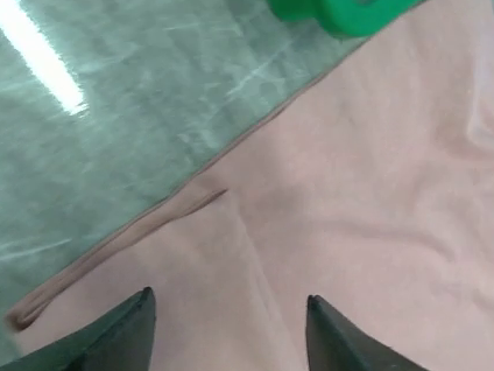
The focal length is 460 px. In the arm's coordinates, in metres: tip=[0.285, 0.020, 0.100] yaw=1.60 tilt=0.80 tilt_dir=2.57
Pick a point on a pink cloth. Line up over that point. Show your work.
Pink cloth: at (385, 198)
Going straight down, the gripper lands at: (145, 244)
Error right in the picture ≈ 0.158 m
Error up in the picture ≈ 0.013 m
Picture right, in the arm's axes = (cos(yaw), sin(yaw)) = (cos(1.60), sin(1.60)) = (-0.029, 1.000)
Picture up, in the arm's axes = (-sin(yaw), cos(yaw)) = (-1.000, -0.029)
Move = error right × picture right + error up × picture up = 0.158 × (-0.029, 1.000) + 0.013 × (-1.000, -0.029) = (-0.018, 0.158) m
New position = tip + move = (0.285, 0.020) + (-0.018, 0.158) = (0.267, 0.178) m
Distance to move = √((-0.018)² + 0.158²) = 0.159 m
Lined up before the move (within 0.02 m)? 0.159 ≥ 0.02, so no
